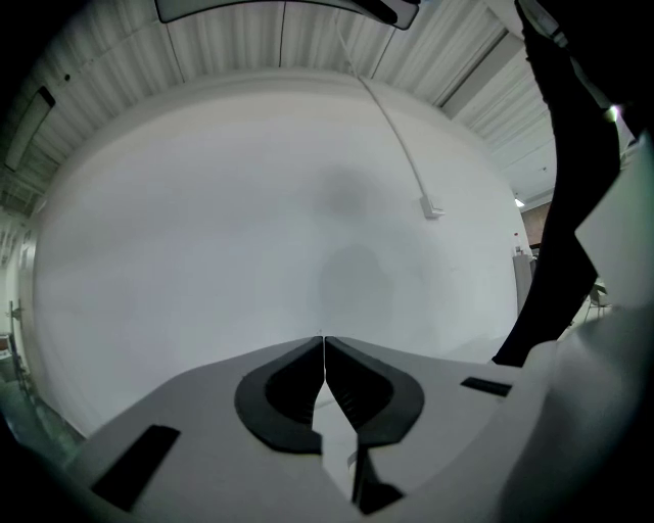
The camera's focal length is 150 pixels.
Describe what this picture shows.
A wide-angle view from a gripper with two black fingertips facing a blank white wall, with a ribbed ceiling above and a pale conduit running down to a small fixture on the wall.
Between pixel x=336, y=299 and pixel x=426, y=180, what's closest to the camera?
Pixel x=336, y=299
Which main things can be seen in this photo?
Gripper, white wall, ceiling, cable conduit, wall outlet box, black strap-like band
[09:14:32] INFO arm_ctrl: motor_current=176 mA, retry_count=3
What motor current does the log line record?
The log line records a motor current of 176 mA.
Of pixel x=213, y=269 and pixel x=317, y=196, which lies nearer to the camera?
Pixel x=213, y=269
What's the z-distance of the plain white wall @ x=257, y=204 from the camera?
0.401 m
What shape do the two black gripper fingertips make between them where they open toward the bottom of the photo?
An upside-down V
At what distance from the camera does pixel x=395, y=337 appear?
0.411 m
